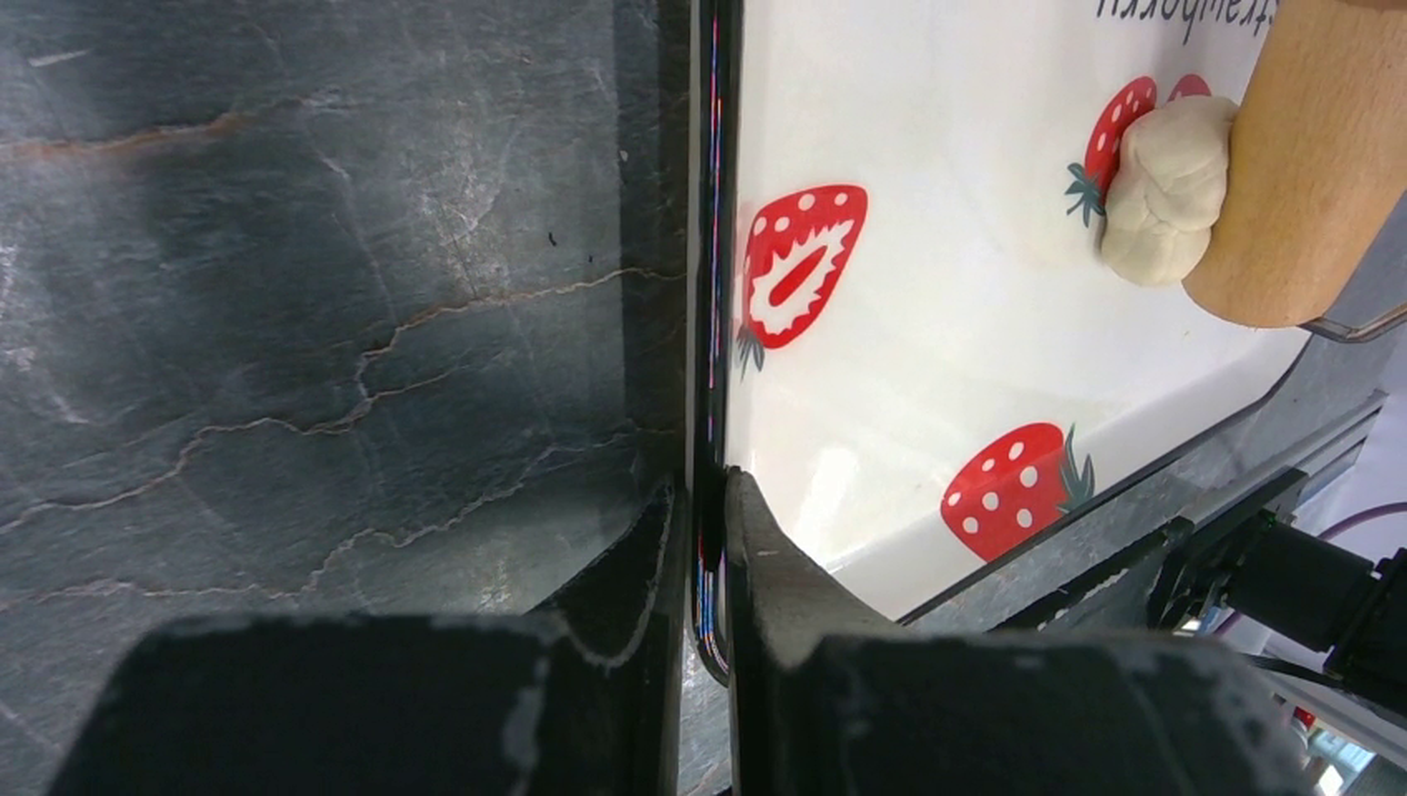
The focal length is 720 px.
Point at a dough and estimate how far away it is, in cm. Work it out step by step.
Location: (1165, 198)
Opposite edges: (1143, 283), (1191, 97)
Size in the image = √((1191 − 1143)² + (283 − 97)²) = 192 px
Real size ≈ 5.0 cm
Distance = focal length × real size / size in the image = 720 × 5.0 / 192 = 18.8 cm
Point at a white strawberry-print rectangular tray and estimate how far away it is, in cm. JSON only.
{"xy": [969, 380], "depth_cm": 20.1}
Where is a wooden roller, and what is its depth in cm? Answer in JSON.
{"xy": [1316, 186], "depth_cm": 16.8}
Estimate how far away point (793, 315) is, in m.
0.150
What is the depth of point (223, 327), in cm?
9.3
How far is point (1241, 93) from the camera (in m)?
0.230
